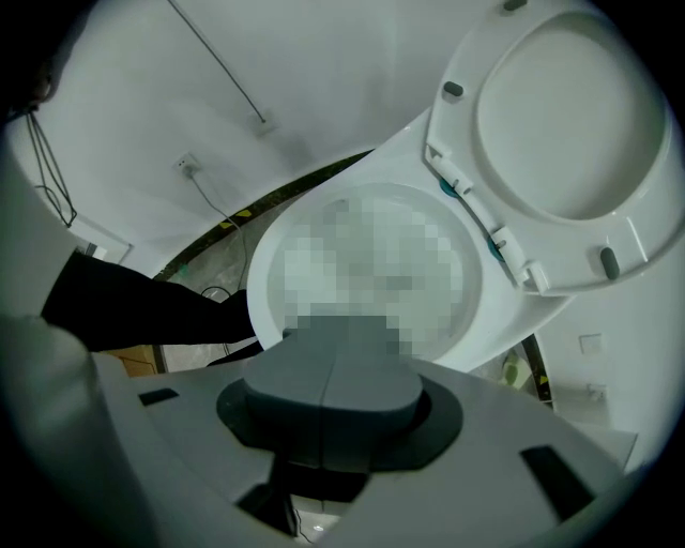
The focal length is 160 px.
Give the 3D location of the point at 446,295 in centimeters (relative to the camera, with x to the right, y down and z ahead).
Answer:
(20.5, 4.7, 28.3)

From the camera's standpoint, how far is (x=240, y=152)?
486 millimetres

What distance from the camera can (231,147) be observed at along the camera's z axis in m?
0.449

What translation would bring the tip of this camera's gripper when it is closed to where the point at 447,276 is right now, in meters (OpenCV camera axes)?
(0.220, -0.044, 0.185)

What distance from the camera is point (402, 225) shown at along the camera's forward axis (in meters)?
0.351

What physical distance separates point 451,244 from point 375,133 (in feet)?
2.511

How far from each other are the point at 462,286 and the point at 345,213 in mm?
276

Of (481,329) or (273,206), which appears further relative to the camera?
(273,206)

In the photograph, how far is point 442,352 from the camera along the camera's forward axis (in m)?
0.192

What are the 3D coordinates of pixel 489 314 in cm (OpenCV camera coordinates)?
(22.3, 6.4, 19.0)

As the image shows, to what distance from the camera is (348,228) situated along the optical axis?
0.357 metres

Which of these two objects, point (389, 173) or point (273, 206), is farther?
point (273, 206)

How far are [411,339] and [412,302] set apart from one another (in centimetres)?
11.0

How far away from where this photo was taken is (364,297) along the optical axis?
15.67 inches

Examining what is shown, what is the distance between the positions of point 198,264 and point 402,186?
1.060 m

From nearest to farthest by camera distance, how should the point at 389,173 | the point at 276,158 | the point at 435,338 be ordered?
the point at 435,338, the point at 389,173, the point at 276,158

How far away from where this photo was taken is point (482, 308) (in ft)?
0.641

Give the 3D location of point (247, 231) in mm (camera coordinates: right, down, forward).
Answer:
(-496, -213, 769)

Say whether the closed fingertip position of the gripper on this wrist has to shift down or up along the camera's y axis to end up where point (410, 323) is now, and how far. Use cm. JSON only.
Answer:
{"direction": "down", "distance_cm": 5.1}

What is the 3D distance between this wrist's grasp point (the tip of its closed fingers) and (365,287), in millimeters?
313

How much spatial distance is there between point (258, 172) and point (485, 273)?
839 millimetres

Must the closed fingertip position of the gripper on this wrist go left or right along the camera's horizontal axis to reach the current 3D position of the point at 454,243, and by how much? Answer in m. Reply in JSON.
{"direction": "right", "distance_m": 0.227}

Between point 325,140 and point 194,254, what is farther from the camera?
point 194,254

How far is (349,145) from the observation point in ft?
2.240

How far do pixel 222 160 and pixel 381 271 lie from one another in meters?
0.720

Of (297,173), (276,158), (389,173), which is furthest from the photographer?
(297,173)

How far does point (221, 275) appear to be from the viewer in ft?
2.353
